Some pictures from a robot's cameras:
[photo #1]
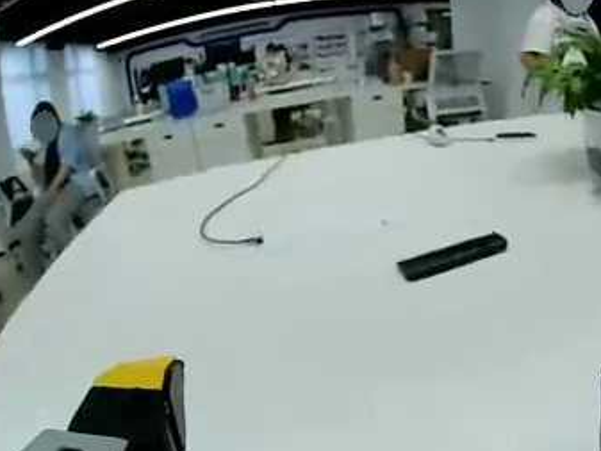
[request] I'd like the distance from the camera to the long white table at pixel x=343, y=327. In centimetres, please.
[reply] Around 39.4 centimetres
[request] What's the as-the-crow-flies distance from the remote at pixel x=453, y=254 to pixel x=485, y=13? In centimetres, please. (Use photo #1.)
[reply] Around 293.3 centimetres
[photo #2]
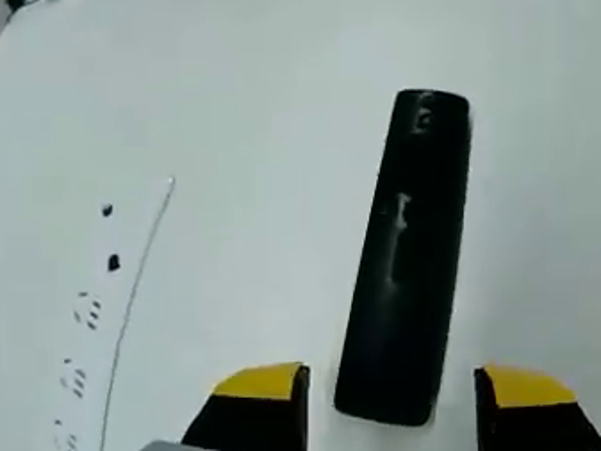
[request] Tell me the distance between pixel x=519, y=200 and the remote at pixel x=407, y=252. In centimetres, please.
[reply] Around 6.4 centimetres
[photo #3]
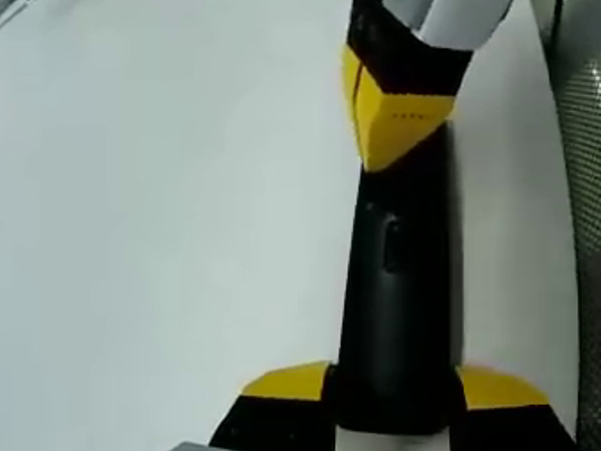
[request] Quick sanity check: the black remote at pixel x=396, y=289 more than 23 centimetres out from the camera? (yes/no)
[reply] No
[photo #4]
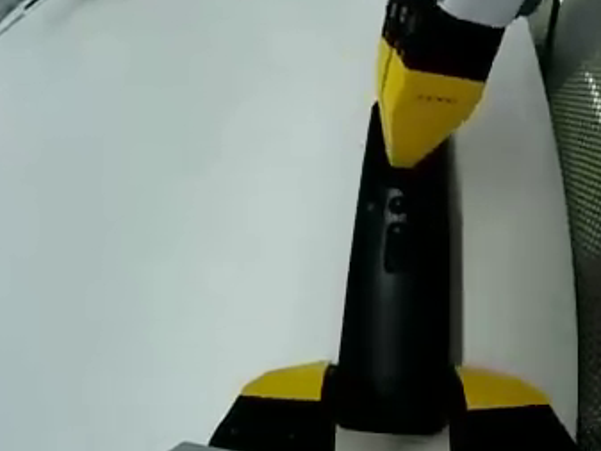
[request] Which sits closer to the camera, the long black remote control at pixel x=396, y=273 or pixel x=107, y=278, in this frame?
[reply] The long black remote control at pixel x=396, y=273
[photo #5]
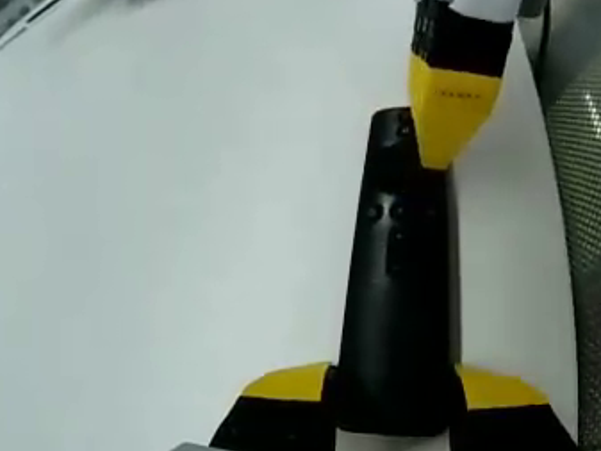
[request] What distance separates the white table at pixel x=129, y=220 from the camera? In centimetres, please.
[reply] Around 19.9 centimetres
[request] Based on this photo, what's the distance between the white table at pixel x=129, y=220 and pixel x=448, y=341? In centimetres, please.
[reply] Around 17.2 centimetres
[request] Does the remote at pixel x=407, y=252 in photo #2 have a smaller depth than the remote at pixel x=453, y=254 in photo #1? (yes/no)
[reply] Yes
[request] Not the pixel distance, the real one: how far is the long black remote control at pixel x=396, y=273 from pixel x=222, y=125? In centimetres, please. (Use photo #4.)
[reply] Around 14.2 centimetres
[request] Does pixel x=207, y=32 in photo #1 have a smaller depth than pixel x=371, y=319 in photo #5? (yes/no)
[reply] No
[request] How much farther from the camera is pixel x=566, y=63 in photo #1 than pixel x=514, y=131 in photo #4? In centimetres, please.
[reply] 40.1 centimetres
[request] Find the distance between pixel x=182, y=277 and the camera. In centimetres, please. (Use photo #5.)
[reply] Around 17.2 centimetres
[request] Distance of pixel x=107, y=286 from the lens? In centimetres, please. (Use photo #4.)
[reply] Around 17.7 centimetres
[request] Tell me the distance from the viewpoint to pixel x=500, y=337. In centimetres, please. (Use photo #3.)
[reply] Around 12.3 centimetres
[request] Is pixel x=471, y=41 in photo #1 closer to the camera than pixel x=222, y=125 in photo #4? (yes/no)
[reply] No
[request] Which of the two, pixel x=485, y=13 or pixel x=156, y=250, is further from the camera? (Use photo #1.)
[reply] Pixel x=485, y=13
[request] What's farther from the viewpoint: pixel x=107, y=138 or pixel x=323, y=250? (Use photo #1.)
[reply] Pixel x=107, y=138
